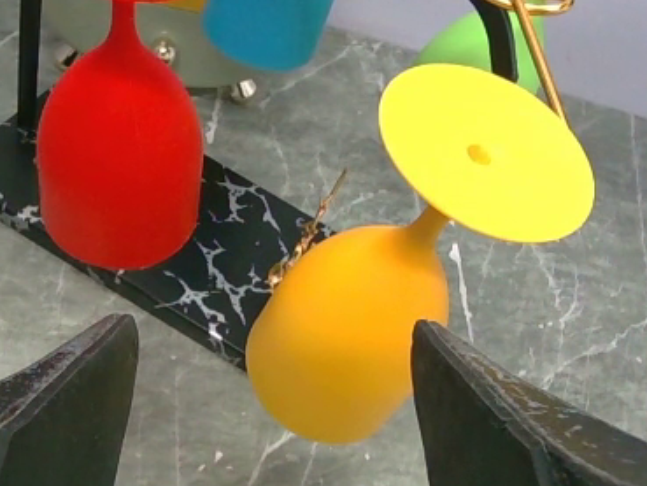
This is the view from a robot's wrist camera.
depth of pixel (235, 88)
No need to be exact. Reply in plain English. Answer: Roughly 610 mm from the viewpoint.
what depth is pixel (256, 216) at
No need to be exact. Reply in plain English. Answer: 523 mm, roughly.
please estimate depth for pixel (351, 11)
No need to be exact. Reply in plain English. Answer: Roughly 746 mm from the viewpoint.
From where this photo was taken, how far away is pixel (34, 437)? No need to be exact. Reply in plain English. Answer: Roughly 88 mm.
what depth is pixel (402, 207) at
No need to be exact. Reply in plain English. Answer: The camera is 614 mm from pixel (402, 207).
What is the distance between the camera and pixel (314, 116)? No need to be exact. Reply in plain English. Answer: It's roughly 648 mm from the lens.
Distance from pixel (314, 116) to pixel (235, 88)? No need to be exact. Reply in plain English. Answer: My estimate is 82 mm.
